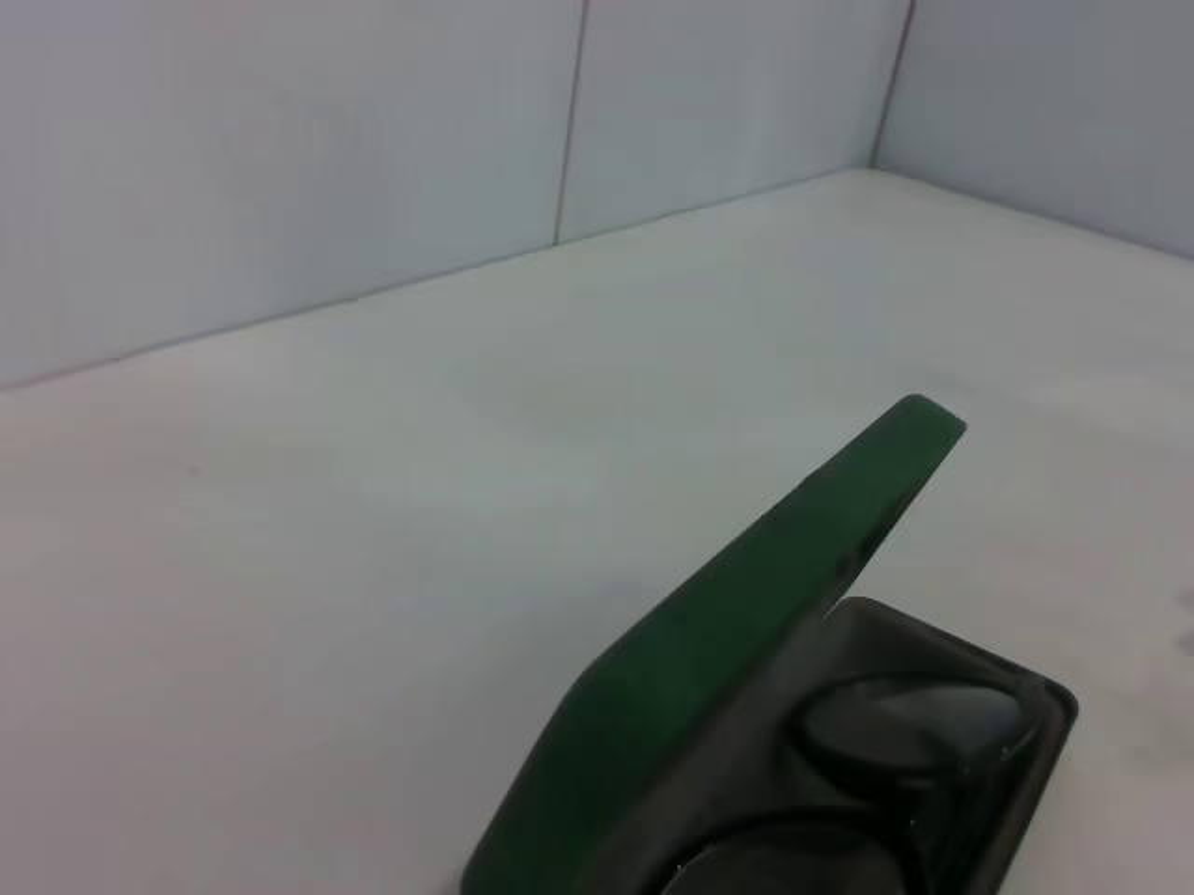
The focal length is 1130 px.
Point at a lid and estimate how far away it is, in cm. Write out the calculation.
Location: (624, 722)
Edges: (657, 608), (741, 684)
Size in pixels = sqrt((741 - 657)^2 + (684 - 608)^2) = 113 px
True size ≈ 1.8 cm
Depth = focal length * true size / size in pixels = 1130 * 1.8 / 113 = 18.0 cm
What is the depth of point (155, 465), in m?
0.353
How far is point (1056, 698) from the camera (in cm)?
28.9
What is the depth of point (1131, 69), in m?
0.736
